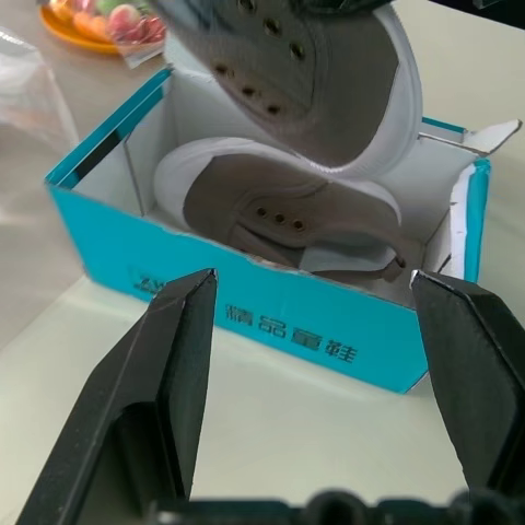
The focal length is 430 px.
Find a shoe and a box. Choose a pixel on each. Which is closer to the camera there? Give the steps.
Shoe: pixel (244, 194), depth ≈ 25.5 cm
Box: pixel (351, 330), depth ≈ 20.1 cm
Depths: 20.1 < 25.5
Closer: box
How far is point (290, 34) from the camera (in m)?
0.12
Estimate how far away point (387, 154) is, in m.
0.16
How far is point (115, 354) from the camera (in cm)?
6.9
